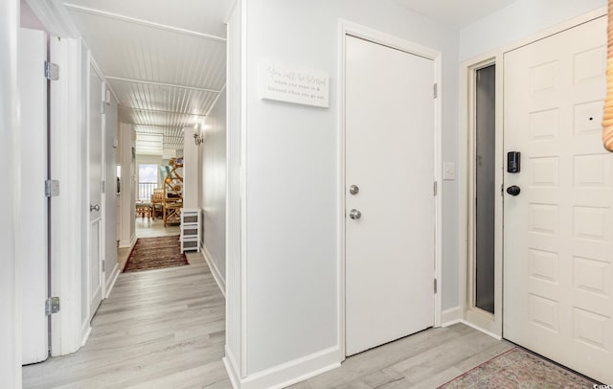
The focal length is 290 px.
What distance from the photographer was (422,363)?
180cm

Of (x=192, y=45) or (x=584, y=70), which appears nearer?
(x=584, y=70)

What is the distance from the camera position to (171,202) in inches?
300

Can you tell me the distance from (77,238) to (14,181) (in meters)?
1.13

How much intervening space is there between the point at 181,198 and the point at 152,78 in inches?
202

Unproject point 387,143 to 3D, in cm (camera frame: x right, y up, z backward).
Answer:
(56, 35, -199)

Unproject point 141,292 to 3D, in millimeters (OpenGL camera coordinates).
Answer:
(-1708, -1015, -2982)

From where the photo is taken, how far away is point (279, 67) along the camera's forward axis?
1584mm

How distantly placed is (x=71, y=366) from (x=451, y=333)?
2.56 m

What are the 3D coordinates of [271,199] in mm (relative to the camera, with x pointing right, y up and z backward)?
(-194, -29, -1602)

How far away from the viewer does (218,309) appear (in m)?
2.58

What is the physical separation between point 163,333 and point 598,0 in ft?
11.4

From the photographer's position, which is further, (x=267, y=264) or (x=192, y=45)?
(x=192, y=45)

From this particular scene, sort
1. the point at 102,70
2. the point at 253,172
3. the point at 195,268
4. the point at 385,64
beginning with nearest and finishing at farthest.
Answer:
1. the point at 253,172
2. the point at 385,64
3. the point at 102,70
4. the point at 195,268

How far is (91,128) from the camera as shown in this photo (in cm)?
229

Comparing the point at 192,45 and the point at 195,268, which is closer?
the point at 192,45

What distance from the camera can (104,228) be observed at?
2789mm

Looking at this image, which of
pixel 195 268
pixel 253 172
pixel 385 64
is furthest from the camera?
pixel 195 268

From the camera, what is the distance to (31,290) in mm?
1799

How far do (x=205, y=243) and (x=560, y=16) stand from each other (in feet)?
14.5

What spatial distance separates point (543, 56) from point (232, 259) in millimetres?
2337

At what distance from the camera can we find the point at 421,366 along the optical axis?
1771 millimetres

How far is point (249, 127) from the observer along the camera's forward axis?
5.06 feet
